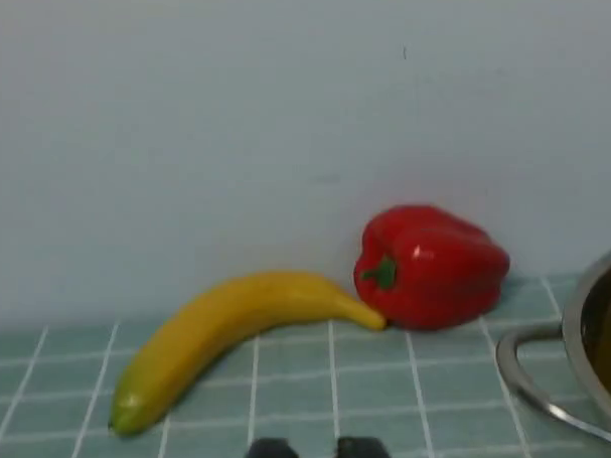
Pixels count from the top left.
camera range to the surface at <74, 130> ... 53.2 cm
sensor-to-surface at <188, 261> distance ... 57.9 cm
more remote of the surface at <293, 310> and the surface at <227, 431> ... the surface at <293, 310>
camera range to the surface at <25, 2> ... 49.5 cm
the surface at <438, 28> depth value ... 51.6 cm
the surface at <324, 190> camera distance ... 55.9 cm
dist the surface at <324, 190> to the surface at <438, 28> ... 11.6 cm
